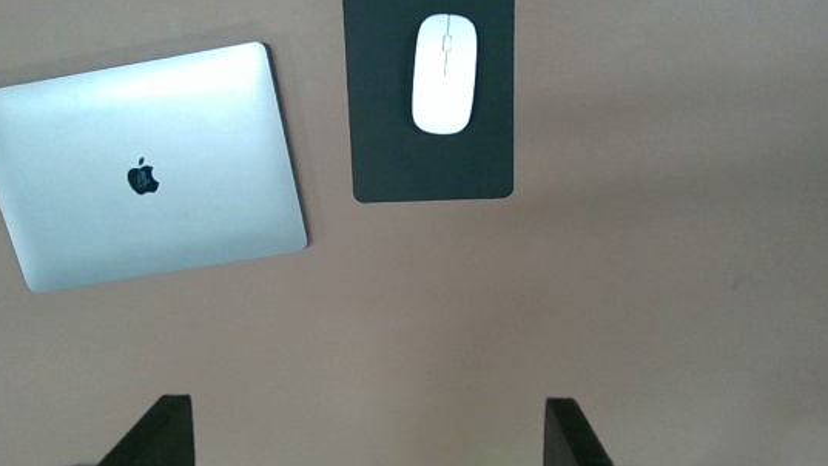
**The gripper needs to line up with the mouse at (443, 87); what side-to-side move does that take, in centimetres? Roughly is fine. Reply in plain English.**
5 cm right to line up with the mouse at (443, 87).

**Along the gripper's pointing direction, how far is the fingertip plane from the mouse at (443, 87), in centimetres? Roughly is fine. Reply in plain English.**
The mouse at (443, 87): 42 cm.

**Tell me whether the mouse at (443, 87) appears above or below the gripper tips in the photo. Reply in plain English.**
The mouse at (443, 87) appears above the gripper tips in the photo.

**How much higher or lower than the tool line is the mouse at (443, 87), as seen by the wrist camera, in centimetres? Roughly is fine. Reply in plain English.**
Looks like 14 cm up.

